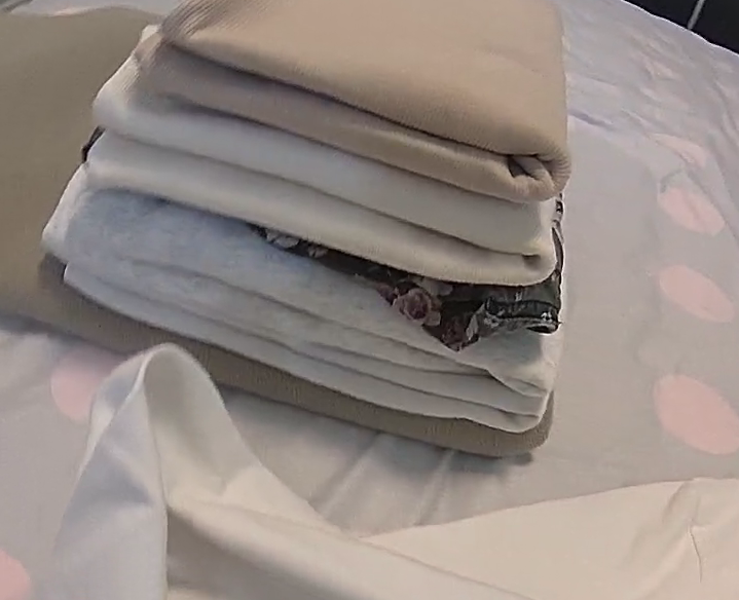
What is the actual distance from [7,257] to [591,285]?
15.42 inches

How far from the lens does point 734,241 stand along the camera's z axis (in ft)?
2.239

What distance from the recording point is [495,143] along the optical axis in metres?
0.280

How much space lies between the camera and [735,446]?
0.465 meters

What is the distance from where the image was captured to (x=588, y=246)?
59.2cm

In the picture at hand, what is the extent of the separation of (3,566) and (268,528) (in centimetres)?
12.1

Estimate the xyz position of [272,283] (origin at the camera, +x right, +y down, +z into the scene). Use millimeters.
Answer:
(-42, -8, 342)

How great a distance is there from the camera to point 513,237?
0.974ft

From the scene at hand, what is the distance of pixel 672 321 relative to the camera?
0.548m

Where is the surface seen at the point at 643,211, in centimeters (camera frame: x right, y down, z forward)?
(24.6, -8.8, 66.8)

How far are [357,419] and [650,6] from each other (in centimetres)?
209.3

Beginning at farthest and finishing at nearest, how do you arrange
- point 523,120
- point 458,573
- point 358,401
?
1. point 358,401
2. point 458,573
3. point 523,120

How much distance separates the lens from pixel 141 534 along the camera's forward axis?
223 millimetres

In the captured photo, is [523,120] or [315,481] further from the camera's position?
[315,481]

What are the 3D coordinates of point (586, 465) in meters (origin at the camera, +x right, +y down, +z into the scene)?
(0.122, 0.089, 0.414)

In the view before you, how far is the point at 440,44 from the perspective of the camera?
311mm

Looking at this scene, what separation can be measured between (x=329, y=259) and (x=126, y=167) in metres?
0.093

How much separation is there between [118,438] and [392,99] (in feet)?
0.498

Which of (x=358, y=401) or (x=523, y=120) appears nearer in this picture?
(x=523, y=120)

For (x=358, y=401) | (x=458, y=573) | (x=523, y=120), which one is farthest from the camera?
(x=358, y=401)

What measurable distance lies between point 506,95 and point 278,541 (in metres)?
0.194

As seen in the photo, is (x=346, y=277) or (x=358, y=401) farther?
(x=358, y=401)

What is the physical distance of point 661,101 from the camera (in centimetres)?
91.5
